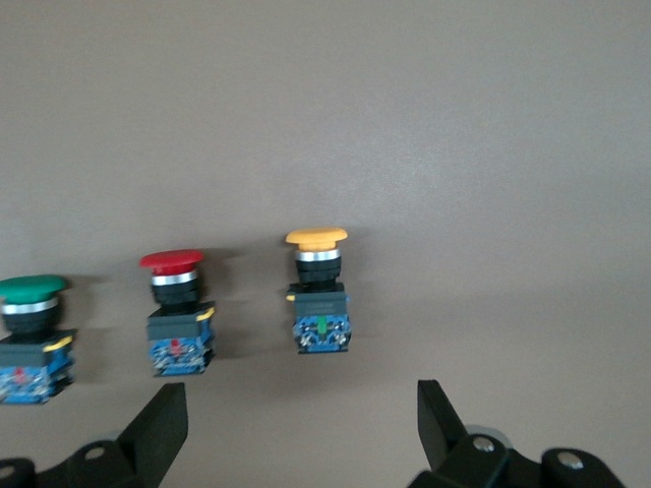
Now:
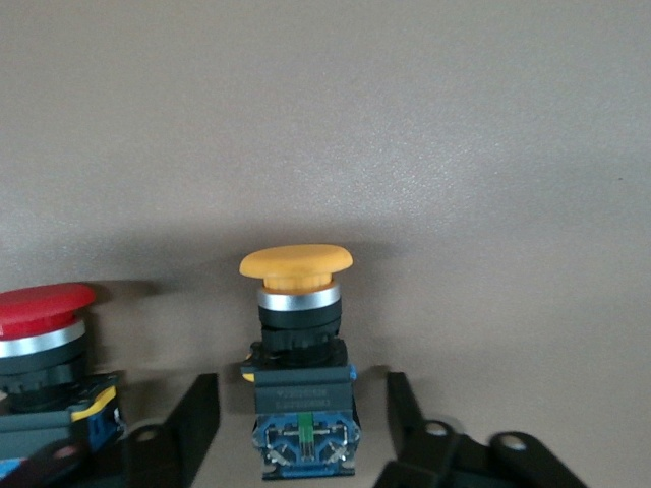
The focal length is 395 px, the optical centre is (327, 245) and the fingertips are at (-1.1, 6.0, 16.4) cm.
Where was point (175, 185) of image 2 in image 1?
[245, 193]
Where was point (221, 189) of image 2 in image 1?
[272, 195]
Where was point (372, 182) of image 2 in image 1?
[362, 192]
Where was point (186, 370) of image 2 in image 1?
[251, 300]
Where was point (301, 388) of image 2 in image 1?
[319, 303]
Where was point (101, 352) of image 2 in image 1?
[203, 289]
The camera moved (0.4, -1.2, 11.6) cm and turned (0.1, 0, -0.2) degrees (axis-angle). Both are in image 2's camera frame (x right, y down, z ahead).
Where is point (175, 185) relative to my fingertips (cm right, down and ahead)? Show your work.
In image 1: (245, 193)
Lens distortion: small
Corrected for the turn = (245, 193) rotated by (-0.1, 0, 0.2) degrees = (245, 193)
Disparity in x = 245 − 175 = 70 px
Pixels from centre = 245 − 327 = -82 px
Depth = (focal length × move right − pixels from centre × move ahead) / disparity = (395 × 0.4 − (-82) × 11.6) / 70 = (158 − (-951.2)) / 70 = 1109.2 / 70 = 15.8 cm
Right of the camera = (x − centre x) × depth / focal length = (175 − 327) × 15.8 / 395 = -6.1 cm
Down from the camera = (y − centre y) × depth / focal length = (185 − 245) × 15.8 / 395 = -2.4 cm
Offset = (right, down, depth) − fingertips = (-6.1, -2.4, 15.8) − (-1.1, 6.0, 16.4) = (-5.0, -8.4, -0.6) cm
Between the fingers? no
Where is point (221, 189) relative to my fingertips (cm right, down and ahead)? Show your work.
In image 1: (272, 195)
Lens distortion: small
Corrected for the turn = (272, 195) rotated by (-0.1, 0, 0.2) degrees = (272, 196)
Disparity in x = 272 − 221 = 51 px
Pixels from centre = 272 − 327 = -55 px
Depth = (focal length × move right − pixels from centre × move ahead) / disparity = (395 × 0.4 − (-55) × 11.6) / 51 = (158 − (-638)) / 51 = 796 / 51 = 15.6 cm
Right of the camera = (x − centre x) × depth / focal length = (221 − 327) × 15.6 / 395 = -4.2 cm
Down from the camera = (y − centre y) × depth / focal length = (189 − 245) × 15.6 / 395 = -2.2 cm
Offset = (right, down, depth) − fingertips = (-4.2, -2.2, 15.6) − (-1.1, 6.0, 16.4) = (-3.1, -8.2, -0.8) cm
Between the fingers? no
